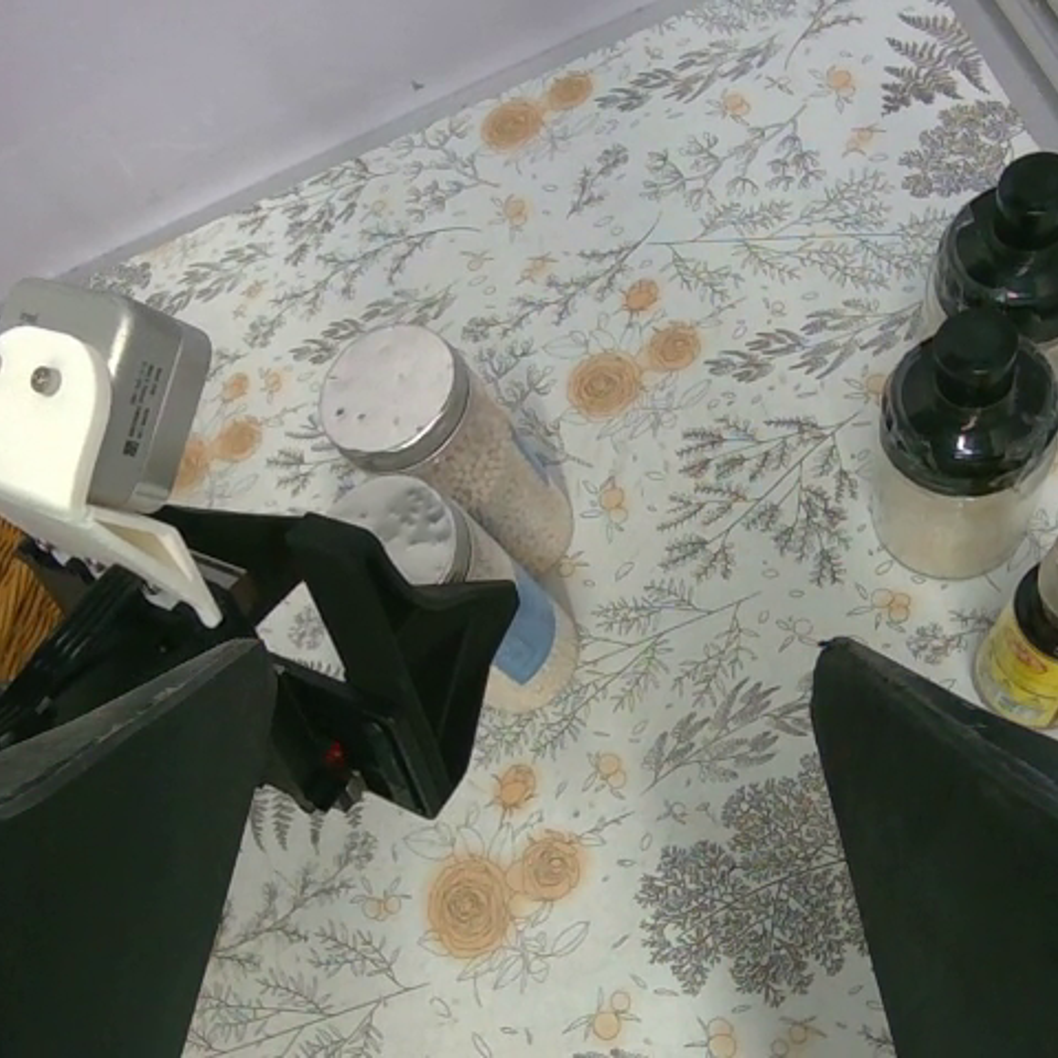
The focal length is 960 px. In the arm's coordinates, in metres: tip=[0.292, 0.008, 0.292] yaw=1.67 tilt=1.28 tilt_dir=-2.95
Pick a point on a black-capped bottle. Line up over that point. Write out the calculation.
Black-capped bottle: pixel (1023, 254)
Going straight down, the gripper lands at: (752, 832)
Gap right in the image ≈ 0.123 m
Gap up in the image ≈ 0.181 m
Image right, in the arm's axes = (cos(yaw), sin(yaw)) = (cos(1.67), sin(1.67)) = (-0.099, 0.995)
Image up, in the arm's axes = (-sin(yaw), cos(yaw)) = (-0.995, -0.099)
Move = gap right × image right + gap up × image up = 0.123 × (-0.099, 0.995) + 0.181 × (-0.995, -0.099) = (-0.192, 0.104) m
New position = tip + move = (0.292, 0.008) + (-0.192, 0.104) = (0.100, 0.112) m
Length of the move = √((-0.192)² + 0.104²) = 0.218 m
Already lined up (within 0.02 m)? 0.218 ≥ 0.02, so no
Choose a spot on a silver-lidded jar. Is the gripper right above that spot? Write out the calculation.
Silver-lidded jar: pixel (413, 419)
Going straight down, the gripper lands at: (752, 832)
Gap right in the image ≈ -0.092 m
Gap up in the image ≈ 0.133 m
Image right, in the arm's axes = (cos(yaw), sin(yaw)) = (cos(1.67), sin(1.67)) = (-0.099, 0.995)
Image up, in the arm's axes = (-sin(yaw), cos(yaw)) = (-0.995, -0.099)
Move = gap right × image right + gap up × image up = -0.092 × (-0.099, 0.995) + 0.133 × (-0.995, -0.099) = (-0.123, -0.105) m
New position = tip + move = (0.292, 0.008) + (-0.123, -0.105) = (0.169, -0.097) m
Length of the move = √((-0.123)² + (-0.105)²) = 0.162 m
Lined up (within 0.02 m)? 0.162 ≥ 0.02, so no
